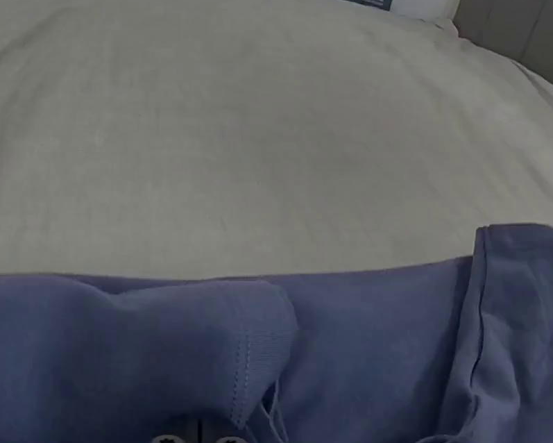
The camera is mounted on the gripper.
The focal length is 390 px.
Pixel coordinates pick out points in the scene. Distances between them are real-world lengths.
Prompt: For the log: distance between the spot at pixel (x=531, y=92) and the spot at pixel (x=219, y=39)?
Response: Approximately 25.4 inches

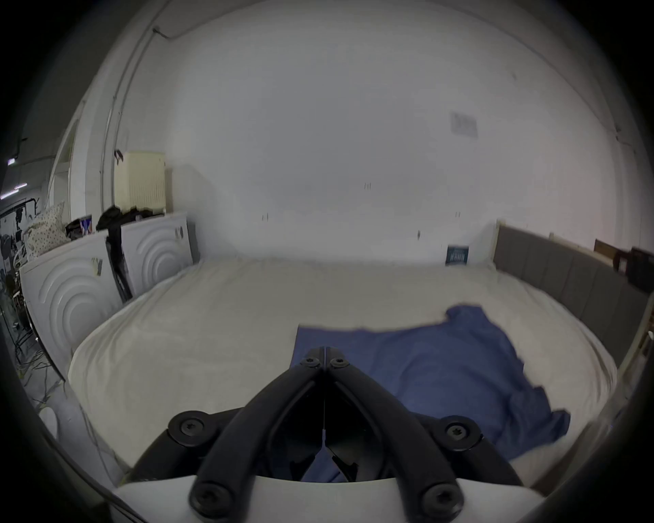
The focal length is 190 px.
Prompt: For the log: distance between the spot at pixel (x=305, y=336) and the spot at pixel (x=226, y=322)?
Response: Approximately 10.2 inches

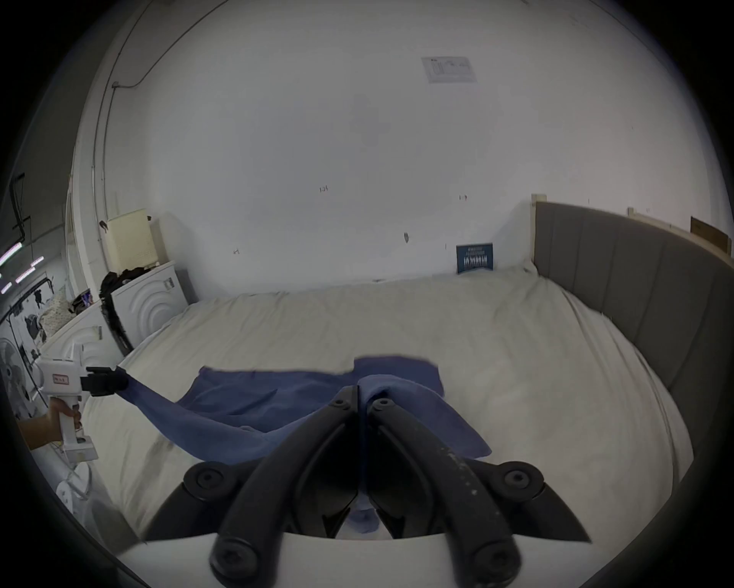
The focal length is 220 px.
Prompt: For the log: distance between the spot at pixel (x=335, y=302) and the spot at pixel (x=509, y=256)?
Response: Approximately 32.5 inches

